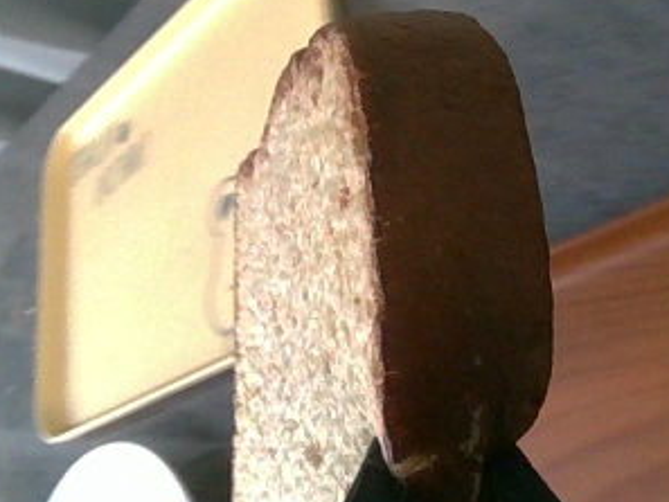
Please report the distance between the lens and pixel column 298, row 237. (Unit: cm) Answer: 12.5 centimeters
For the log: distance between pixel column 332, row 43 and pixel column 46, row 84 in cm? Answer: 64.9 centimeters
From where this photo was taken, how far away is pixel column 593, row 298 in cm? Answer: 28.0 centimeters
